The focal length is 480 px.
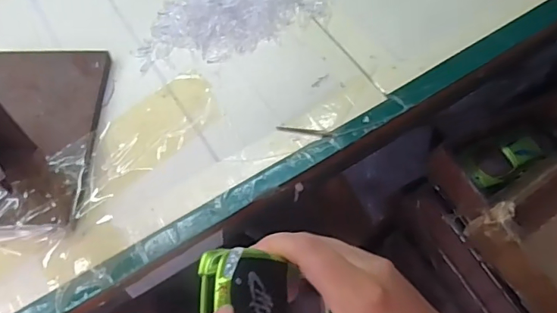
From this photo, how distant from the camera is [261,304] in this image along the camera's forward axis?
0.217m

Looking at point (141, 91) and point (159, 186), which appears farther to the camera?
point (141, 91)

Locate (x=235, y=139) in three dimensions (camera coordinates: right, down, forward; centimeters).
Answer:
(-3.3, -1.3, 35.0)

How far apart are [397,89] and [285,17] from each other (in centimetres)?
11.0

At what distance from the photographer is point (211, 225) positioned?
0.324m

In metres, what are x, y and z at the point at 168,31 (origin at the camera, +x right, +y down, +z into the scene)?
(-0.093, -0.105, 0.394)

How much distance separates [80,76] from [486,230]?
1.094 ft

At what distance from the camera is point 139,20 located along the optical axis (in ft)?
1.310

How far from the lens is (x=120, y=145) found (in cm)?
34.6

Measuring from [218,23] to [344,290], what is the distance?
0.248 meters

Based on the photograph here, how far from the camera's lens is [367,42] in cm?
39.5

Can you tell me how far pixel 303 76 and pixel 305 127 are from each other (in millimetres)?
46

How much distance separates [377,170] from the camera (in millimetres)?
854

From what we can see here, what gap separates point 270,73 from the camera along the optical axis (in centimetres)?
37.7

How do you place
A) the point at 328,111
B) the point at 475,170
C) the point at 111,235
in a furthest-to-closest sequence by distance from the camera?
the point at 475,170 → the point at 328,111 → the point at 111,235

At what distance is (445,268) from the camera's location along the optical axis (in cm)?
51.8

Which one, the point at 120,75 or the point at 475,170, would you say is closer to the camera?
the point at 120,75

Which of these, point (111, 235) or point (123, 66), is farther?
point (123, 66)

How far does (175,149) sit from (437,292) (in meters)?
0.361

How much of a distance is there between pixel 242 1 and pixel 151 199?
0.607 feet

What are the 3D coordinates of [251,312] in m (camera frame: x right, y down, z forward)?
(-0.012, 0.068, 0.212)

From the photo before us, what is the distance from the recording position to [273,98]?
366mm

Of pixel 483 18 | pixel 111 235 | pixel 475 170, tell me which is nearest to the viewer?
pixel 111 235
